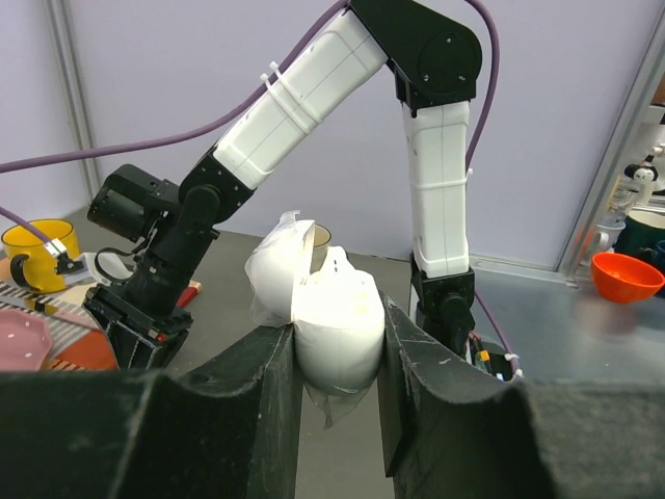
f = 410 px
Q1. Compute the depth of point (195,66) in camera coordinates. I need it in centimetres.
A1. 75.3 centimetres from the camera.

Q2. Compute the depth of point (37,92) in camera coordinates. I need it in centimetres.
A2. 74.9 centimetres from the camera.

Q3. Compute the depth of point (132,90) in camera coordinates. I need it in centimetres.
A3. 80.1 centimetres from the camera.

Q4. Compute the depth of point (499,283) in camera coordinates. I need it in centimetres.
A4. 74.4 centimetres from the camera.

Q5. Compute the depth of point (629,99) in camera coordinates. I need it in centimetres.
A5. 63.8 centimetres from the camera.

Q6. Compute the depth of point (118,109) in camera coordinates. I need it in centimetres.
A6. 82.5 centimetres from the camera.

